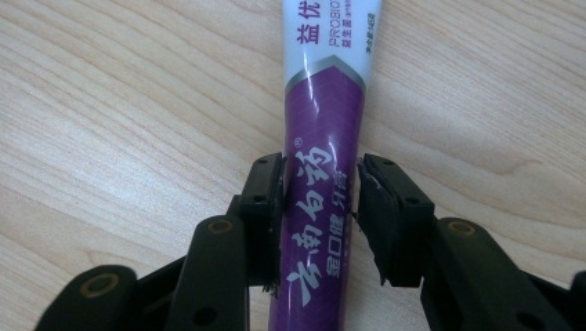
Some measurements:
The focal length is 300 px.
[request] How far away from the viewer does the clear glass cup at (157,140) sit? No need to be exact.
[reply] not in this picture
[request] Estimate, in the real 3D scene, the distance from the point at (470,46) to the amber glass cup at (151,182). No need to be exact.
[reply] not in the image
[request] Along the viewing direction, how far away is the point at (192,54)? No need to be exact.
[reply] 13 centimeters
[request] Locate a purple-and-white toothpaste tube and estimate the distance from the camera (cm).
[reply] (325,159), 10 centimeters
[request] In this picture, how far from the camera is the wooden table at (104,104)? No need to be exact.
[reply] 13 centimeters
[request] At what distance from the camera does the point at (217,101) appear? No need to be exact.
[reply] 13 centimeters
